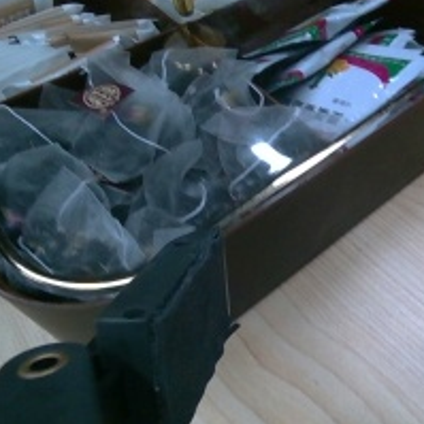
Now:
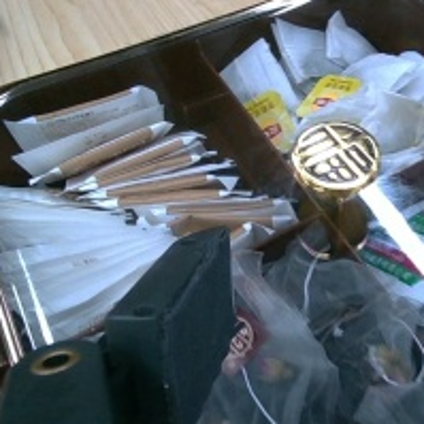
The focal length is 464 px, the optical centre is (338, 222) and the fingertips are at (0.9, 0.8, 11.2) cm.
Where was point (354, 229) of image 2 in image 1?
[209, 39]
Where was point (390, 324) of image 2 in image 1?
[231, 78]
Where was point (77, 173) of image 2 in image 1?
out of view
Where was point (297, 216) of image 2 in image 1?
[158, 29]
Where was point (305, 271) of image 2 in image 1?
[163, 57]
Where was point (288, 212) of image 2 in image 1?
[150, 26]
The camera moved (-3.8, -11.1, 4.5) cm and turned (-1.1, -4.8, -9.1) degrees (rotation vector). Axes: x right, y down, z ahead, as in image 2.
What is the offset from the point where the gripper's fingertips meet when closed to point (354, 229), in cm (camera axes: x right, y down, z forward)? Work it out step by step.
In image 1: (209, 39)
Lens distortion: small
Corrected for the turn = (209, 39) rotated by (1.1, 4.8, 9.1) degrees = (280, 17)
Disparity in y = 17 - 229 = -212 px
Pixels from centre = 17 - 222 = -205 px
Depth = (focal length × move down - pixels from centre × move ahead) / disparity = (464 × (-11.1) - (-205) × 4.5) / (-212) = (-5150.4 - (-922.5)) / (-212) = -4227.9 / (-212) = 19.9 cm
Right of the camera = (x - centre x) × depth / focal length = (354 - 338) × 19.9 / 464 = 0.7 cm
Down from the camera = (y - centre y) × depth / focal length = (229 - 222) × 19.9 / 464 = 0.3 cm
Offset = (right, down, depth) - fingertips = (0.7, 0.3, 19.9) - (0.9, 0.8, 11.2) = (-0.2, -0.5, 8.7) cm
Between the fingers? no
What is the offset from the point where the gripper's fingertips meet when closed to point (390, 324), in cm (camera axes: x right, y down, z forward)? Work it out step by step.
In image 1: (231, 78)
Lens distortion: small
Corrected for the turn = (231, 78) rotated by (1.1, 4.8, 9.1) degrees = (295, 58)
Disparity in y = 58 - 324 = -266 px
Pixels from centre = 58 - 222 = -164 px
Depth = (focal length × move down - pixels from centre × move ahead) / disparity = (464 × (-11.1) - (-164) × 4.5) / (-266) = (-5150.4 - (-738)) / (-266) = -4412.4 / (-266) = 16.6 cm
Right of the camera = (x - centre x) × depth / focal length = (390 - 338) × 16.6 / 464 = 1.9 cm
Down from the camera = (y - centre y) × depth / focal length = (324 - 222) × 16.6 / 464 = 3.6 cm
Offset = (right, down, depth) - fingertips = (1.9, 3.6, 16.6) - (0.9, 0.8, 11.2) = (1.0, 2.8, 5.4) cm
Between the fingers? no
